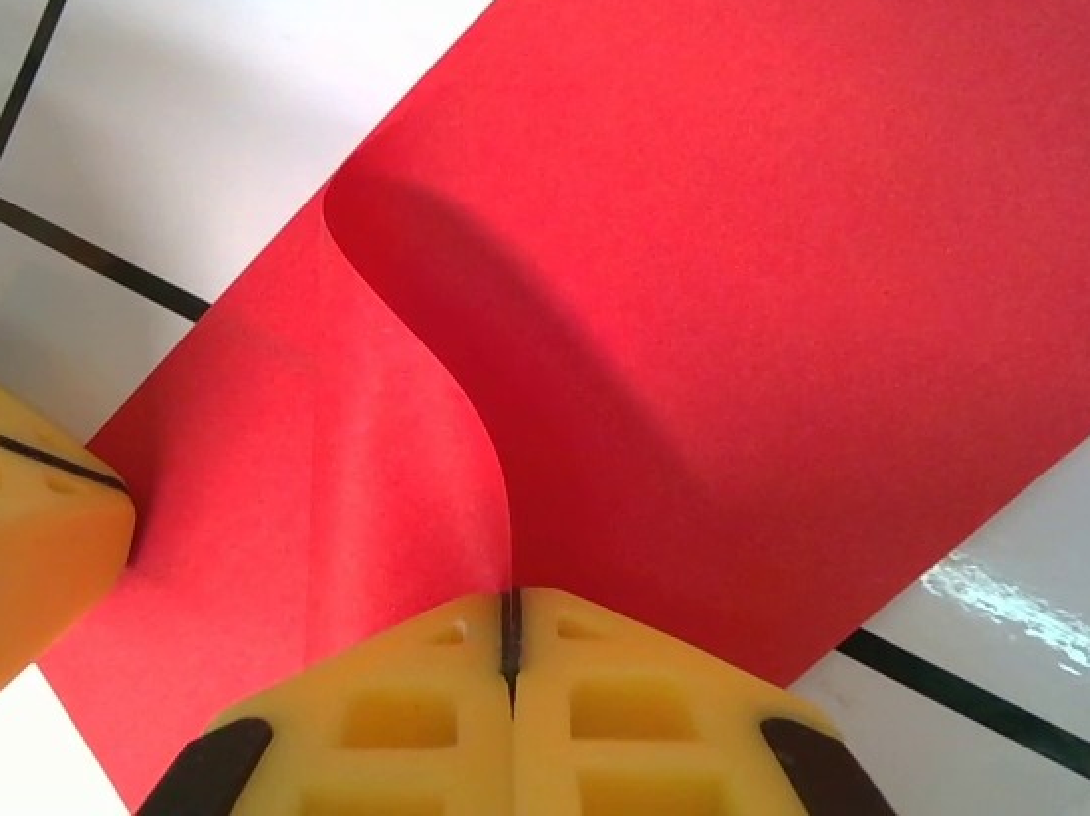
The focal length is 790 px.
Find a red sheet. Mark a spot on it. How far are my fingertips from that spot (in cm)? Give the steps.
Where the fingertips would meet: at (513, 637), depth ~ 9.3 cm
Red sheet: at (727, 265), depth ~ 10.5 cm
Ahead = object depth - fingertip depth = 10.5 - 9.3 = 1.2 cm
Right of the fingertips ~ 2.9 cm
Down from the fingertips ~ -4.5 cm
Straight-line distance = sqrt(ahead**2 + right**2 + down**2) = sqrt(1.2**2 + 2.9**2 + (-4.5)**2) = 5.5 cm
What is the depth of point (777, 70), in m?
0.10
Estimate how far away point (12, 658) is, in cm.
10.3
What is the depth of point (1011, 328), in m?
0.10
